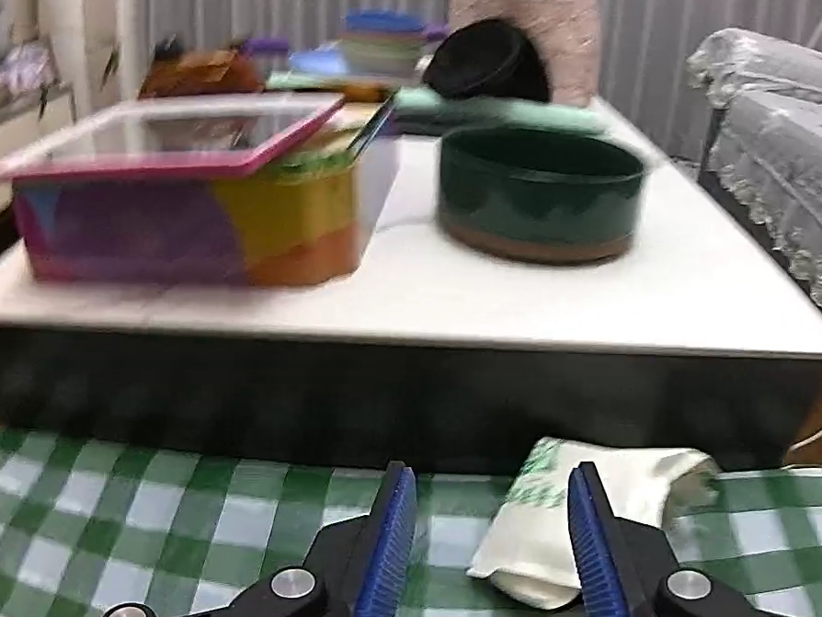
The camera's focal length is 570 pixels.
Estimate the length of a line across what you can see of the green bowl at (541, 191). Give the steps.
Actual size ~ 12.8 cm
Edge pixels: (438, 188), (639, 203)
Size in the image = sqrt((639 - 438)**2 + (203 - 188)**2) = 202 px
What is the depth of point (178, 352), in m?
0.273
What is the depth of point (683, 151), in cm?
209.8
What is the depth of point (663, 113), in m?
2.011
